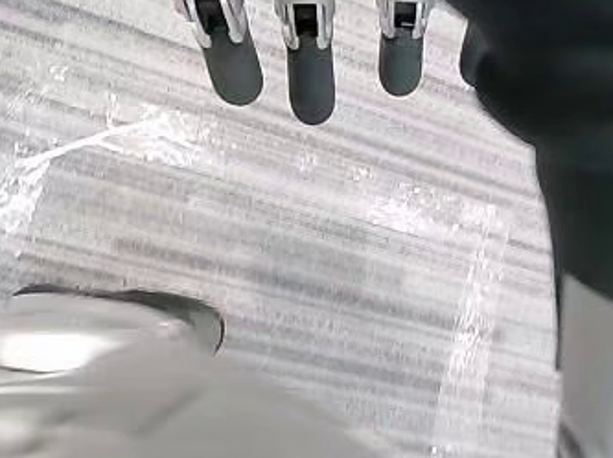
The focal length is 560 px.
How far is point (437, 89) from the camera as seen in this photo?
62.4 cm

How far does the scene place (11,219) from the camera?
52.4 centimetres

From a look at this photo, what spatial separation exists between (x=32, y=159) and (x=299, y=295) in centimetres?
27.9

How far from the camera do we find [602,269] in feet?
0.21

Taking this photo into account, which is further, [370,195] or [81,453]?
[370,195]

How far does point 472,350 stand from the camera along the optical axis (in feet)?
2.06

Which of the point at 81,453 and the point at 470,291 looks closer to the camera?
the point at 81,453

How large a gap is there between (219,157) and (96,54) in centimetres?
14.9

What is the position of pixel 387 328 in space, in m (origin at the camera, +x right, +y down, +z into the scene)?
(0.088, 0.106, 0.602)

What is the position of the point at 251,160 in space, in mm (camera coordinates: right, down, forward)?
(-55, -70, 571)

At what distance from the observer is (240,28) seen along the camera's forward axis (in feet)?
0.48

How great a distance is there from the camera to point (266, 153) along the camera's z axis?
0.57 m

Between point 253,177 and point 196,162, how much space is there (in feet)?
0.19

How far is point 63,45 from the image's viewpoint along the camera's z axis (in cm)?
53.2

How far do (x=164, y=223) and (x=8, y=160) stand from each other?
0.14 m

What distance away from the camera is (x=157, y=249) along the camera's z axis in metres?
0.55

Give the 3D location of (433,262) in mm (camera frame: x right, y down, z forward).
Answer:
(143, 37, 618)

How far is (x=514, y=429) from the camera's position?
63.8cm

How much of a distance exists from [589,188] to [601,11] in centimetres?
2.0

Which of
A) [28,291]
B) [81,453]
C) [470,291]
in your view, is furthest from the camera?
[470,291]

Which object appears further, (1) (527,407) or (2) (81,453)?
(1) (527,407)

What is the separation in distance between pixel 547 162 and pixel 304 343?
533 mm

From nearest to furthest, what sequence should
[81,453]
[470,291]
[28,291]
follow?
1. [81,453]
2. [28,291]
3. [470,291]
